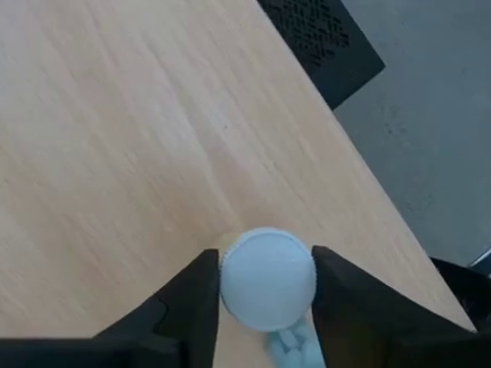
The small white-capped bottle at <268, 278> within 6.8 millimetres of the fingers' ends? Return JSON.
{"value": false}
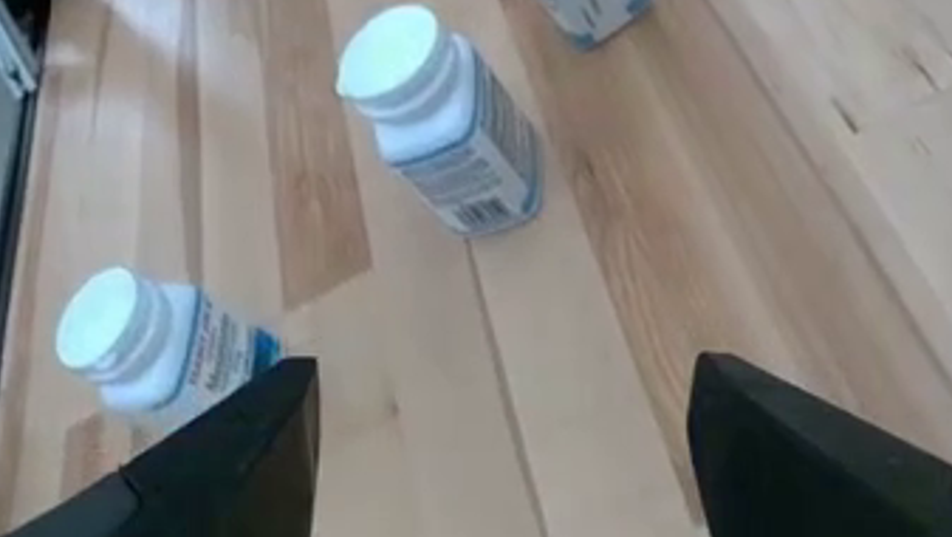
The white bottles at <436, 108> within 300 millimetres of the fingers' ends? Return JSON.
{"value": true}
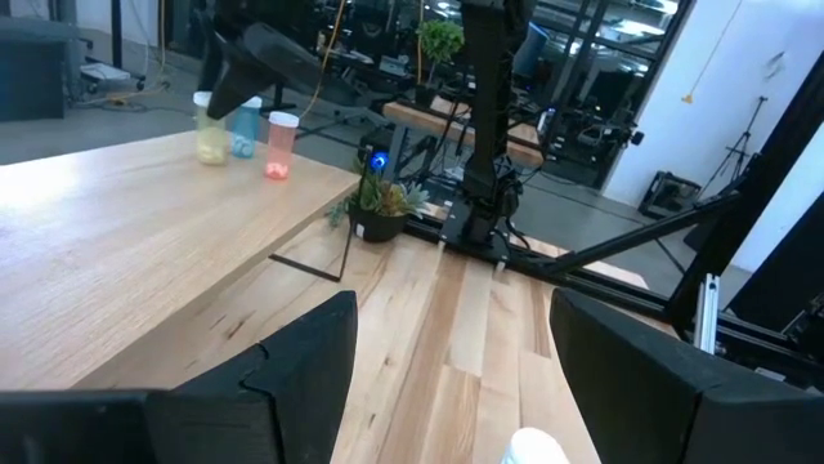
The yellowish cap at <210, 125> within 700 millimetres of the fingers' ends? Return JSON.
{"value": true}
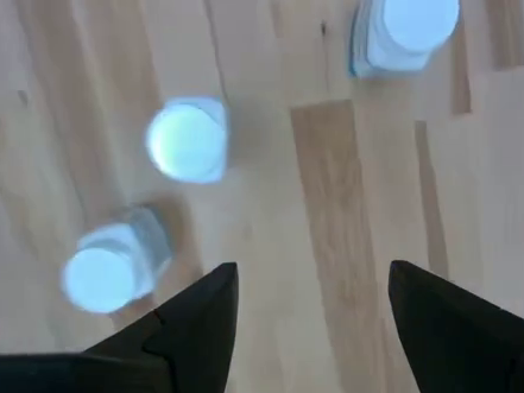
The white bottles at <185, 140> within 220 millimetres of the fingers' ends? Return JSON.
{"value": true}
